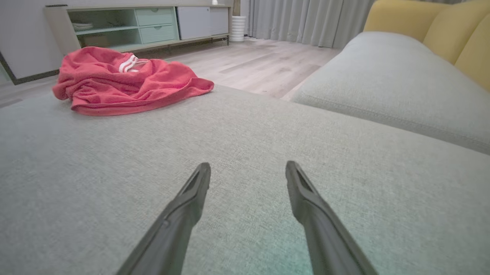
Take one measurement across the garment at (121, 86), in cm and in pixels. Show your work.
Actual size: about 19.3 cm
Opposite edges: (59, 74), (185, 99)
Size in pixels = sqrt((185 - 59)^2 + (99 - 74)^2) = 128 px
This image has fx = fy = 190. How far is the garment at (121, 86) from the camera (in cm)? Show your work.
Distance from the camera = focal length * actual size / size in pixels = 190 * 19.3 / 128 = 28.6 cm
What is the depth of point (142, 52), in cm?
215.1
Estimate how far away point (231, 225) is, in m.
0.137
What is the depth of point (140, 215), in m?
0.144
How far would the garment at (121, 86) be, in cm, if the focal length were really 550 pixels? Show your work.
Distance from the camera = focal length * actual size / size in pixels = 550 * 19.3 / 128 = 82.9 cm
